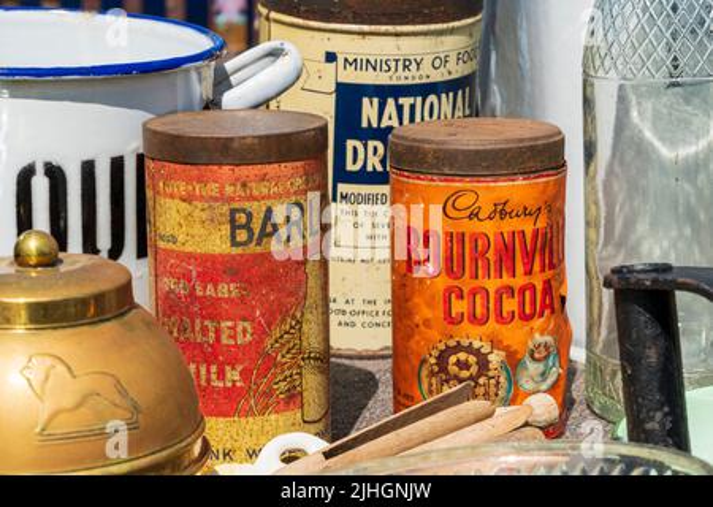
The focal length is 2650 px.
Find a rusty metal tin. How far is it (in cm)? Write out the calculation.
Pixel: (243, 270)
Edges: (224, 114), (255, 457)
Size in the image = √((255 − 224)² + (457 − 114)²) = 344 px
Physical size ≈ 14.5 cm
Depth = focal length × physical size / size in the image = 2650 × 14.5 / 344 = 111.7 cm
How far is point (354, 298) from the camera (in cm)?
132.3
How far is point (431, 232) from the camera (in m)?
1.145
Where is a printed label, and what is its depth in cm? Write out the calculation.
Pixel: (360, 146)
Edges: (350, 352), (385, 32)
Size in the image = √((385 − 350)² + (352 − 32)²) = 322 px
Physical size ≈ 15.8 cm
Depth = focal length × physical size / size in the image = 2650 × 15.8 / 322 = 130.0 cm
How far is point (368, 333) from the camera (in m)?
1.326
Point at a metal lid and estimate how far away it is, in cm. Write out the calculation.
Pixel: (235, 137)
Edges: (144, 138), (327, 135)
Size in the image = √((327 − 144)² + (138 − 135)²) = 183 px
Physical size ≈ 7.6 cm
Depth = focal length × physical size / size in the image = 2650 × 7.6 / 183 = 110.1 cm
